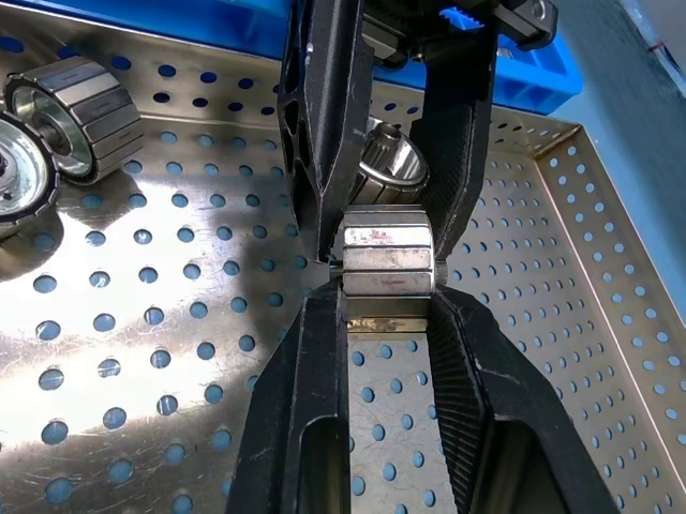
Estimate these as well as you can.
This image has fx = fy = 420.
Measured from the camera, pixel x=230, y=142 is 17.9 cm away.
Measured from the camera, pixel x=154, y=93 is 15.5 cm away.
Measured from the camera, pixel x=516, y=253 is 24.7 cm away.
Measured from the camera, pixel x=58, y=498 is 11.1 cm away.
